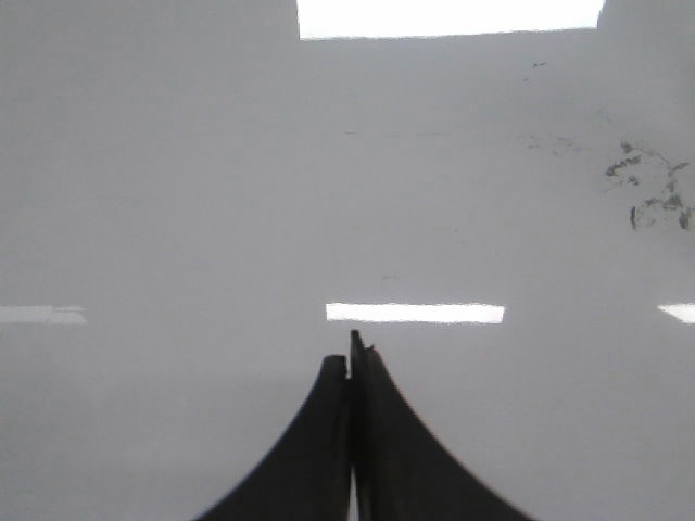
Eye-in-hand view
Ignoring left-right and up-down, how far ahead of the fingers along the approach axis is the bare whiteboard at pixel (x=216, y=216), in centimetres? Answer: Approx. 24 cm.
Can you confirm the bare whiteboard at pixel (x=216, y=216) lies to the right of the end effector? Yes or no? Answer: No.
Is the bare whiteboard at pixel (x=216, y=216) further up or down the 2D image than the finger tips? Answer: Up.
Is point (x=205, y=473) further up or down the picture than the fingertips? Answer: Down.
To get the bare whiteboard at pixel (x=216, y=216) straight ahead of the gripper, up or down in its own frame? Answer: Down.
